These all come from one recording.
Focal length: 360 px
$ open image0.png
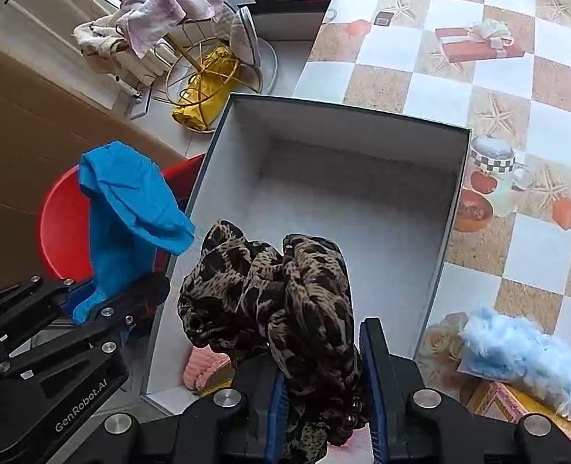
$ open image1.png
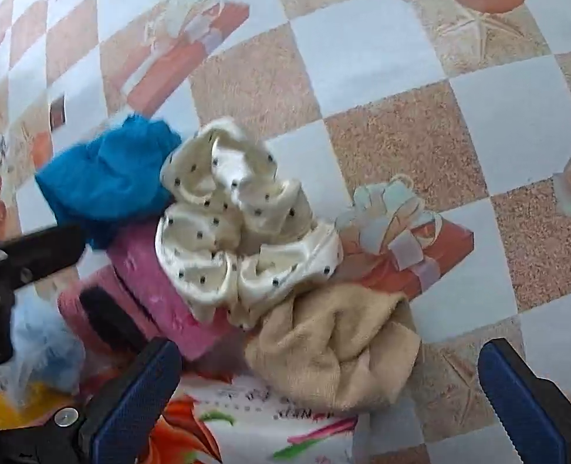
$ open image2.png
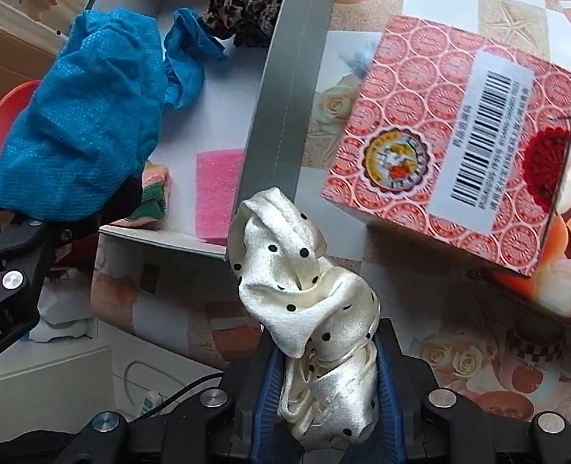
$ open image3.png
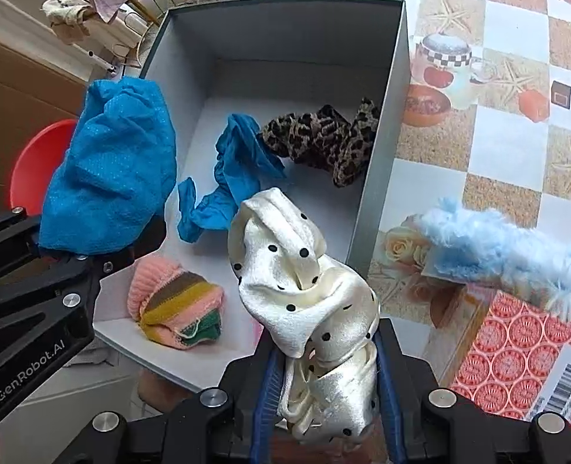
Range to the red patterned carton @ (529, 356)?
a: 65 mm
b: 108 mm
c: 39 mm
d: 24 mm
b
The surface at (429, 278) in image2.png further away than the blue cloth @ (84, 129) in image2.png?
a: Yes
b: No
a
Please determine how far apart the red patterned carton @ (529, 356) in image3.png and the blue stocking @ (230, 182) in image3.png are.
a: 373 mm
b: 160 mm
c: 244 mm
c
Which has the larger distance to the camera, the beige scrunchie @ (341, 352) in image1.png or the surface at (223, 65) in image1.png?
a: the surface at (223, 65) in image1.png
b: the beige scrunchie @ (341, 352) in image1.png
a
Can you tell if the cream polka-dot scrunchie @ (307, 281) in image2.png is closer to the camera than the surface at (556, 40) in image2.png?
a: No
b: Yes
b
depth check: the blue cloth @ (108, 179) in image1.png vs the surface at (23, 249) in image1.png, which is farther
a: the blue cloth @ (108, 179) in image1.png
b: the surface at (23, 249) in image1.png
a
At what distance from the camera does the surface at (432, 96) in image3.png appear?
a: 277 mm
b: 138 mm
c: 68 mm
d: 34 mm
a
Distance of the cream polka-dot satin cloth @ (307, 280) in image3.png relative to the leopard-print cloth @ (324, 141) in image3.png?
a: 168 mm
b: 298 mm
a
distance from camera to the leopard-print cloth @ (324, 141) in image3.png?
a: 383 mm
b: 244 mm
b
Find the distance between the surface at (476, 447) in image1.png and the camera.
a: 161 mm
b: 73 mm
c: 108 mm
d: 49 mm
a
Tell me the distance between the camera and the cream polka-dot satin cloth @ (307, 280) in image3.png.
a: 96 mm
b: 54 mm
a
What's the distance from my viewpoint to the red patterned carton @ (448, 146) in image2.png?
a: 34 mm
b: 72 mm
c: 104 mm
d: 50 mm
c
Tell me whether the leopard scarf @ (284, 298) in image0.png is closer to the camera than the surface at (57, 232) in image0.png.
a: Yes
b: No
a
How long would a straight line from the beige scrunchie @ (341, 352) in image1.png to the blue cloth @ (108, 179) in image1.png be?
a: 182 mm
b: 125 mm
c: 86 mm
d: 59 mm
b
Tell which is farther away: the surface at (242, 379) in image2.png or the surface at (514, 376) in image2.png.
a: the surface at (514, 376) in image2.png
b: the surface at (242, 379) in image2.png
a
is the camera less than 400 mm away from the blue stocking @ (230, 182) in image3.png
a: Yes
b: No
a
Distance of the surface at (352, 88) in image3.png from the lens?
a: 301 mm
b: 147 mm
a
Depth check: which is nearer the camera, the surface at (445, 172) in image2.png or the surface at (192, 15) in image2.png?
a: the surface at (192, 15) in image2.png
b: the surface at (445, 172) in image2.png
b
